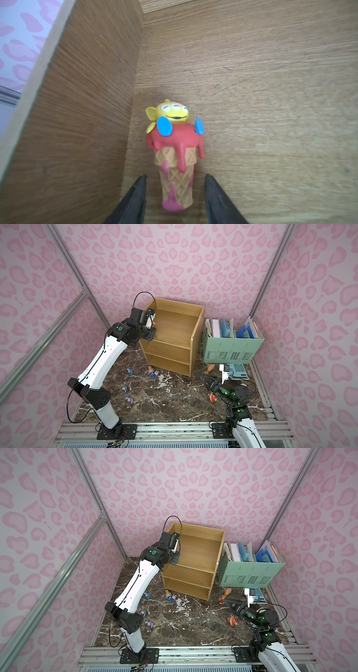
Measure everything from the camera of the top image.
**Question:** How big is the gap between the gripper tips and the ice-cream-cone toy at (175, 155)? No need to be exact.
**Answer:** Roughly 3cm.

